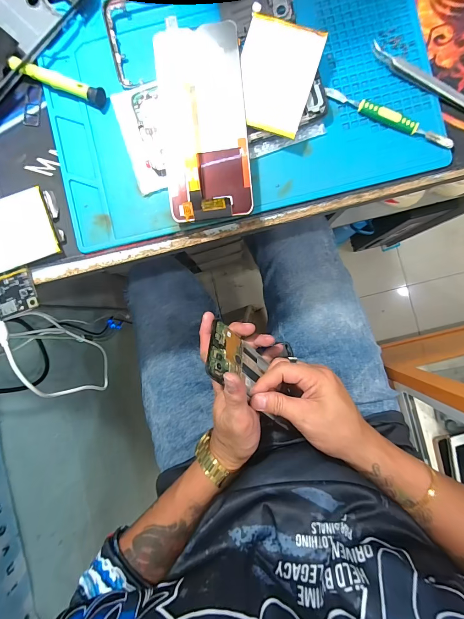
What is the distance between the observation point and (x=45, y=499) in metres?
0.446

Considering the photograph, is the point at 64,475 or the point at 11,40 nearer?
the point at 11,40

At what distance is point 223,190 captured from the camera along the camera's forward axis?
0.842 ft

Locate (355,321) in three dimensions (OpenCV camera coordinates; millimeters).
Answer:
(169, 16, 413)

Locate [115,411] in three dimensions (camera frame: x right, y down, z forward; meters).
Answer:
(-0.272, 0.239, 0.701)

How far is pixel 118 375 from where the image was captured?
74.7 centimetres

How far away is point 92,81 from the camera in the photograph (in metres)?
0.272

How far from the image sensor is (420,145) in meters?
0.262

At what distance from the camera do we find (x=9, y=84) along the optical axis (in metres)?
0.274

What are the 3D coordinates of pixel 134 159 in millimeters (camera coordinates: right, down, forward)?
(-88, -135, 270)

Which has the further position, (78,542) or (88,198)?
(78,542)

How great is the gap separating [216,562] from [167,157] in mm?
364

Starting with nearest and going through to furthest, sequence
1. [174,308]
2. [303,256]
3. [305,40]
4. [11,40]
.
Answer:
[305,40]
[11,40]
[303,256]
[174,308]

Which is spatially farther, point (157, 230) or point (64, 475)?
point (64, 475)

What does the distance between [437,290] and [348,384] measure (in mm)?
747

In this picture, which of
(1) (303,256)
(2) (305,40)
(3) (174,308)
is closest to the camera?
(2) (305,40)

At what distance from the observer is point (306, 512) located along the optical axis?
282 mm

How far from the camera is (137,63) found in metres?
0.276

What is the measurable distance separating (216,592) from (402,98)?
1.464 ft

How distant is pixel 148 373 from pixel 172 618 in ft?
0.932

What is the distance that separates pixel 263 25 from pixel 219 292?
761 mm

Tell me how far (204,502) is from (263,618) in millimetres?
125

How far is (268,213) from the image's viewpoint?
274mm
